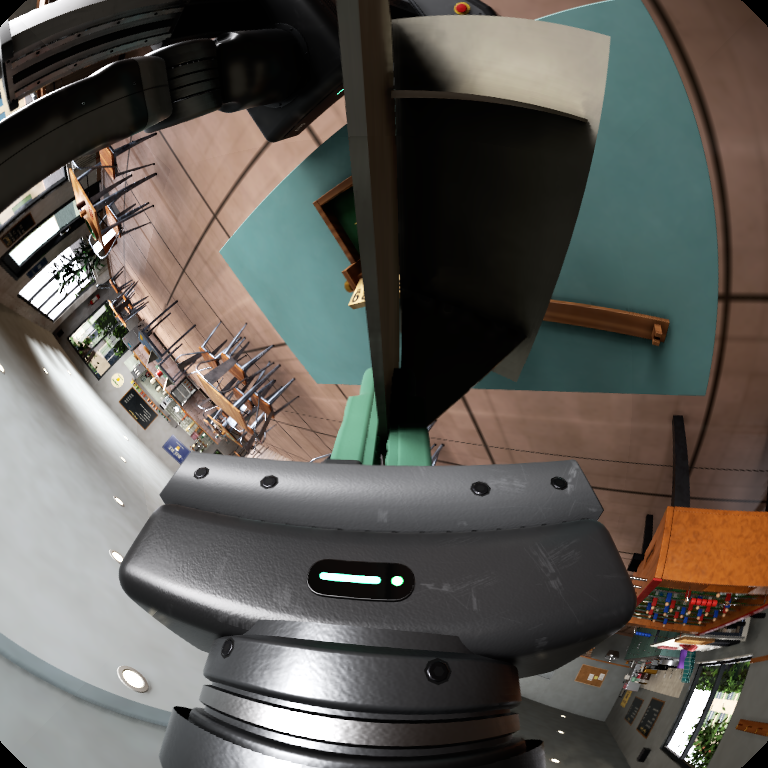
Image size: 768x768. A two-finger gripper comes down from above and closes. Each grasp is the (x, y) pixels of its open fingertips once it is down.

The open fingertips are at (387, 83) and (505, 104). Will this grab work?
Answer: Yes

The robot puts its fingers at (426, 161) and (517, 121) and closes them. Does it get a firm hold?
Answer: No

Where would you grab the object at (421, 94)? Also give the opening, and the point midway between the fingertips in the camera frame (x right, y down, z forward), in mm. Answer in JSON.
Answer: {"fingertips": [[443, 121], [456, 70]], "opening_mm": 24, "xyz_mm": [26, -113, 85]}

